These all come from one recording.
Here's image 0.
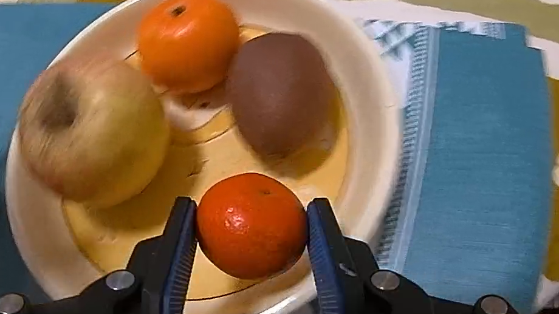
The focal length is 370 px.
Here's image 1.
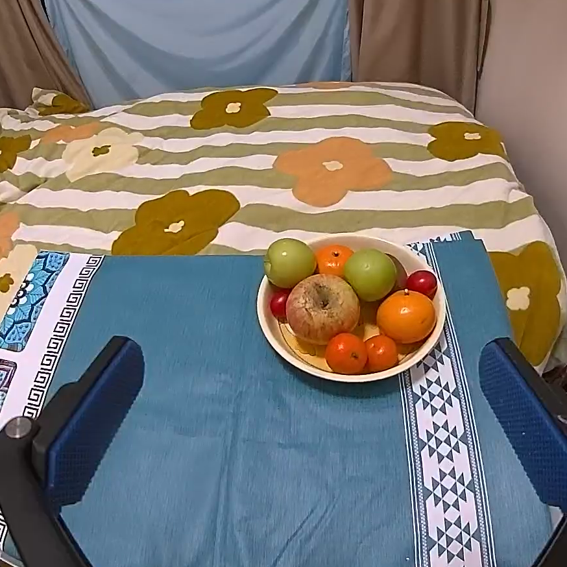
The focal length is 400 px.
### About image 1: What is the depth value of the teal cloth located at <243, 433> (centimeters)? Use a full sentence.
The teal cloth located at <243, 433> is at a depth of 34.0 centimetres.

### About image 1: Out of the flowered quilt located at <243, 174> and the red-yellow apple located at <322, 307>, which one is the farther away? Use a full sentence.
Checking the flowered quilt located at <243, 174> against the red-yellow apple located at <322, 307>, the farther from the camera turns out to be the flowered quilt.

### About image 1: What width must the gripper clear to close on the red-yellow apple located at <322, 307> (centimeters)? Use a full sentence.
The real-world width of the red-yellow apple located at <322, 307> is close to 7.2 centimetres.

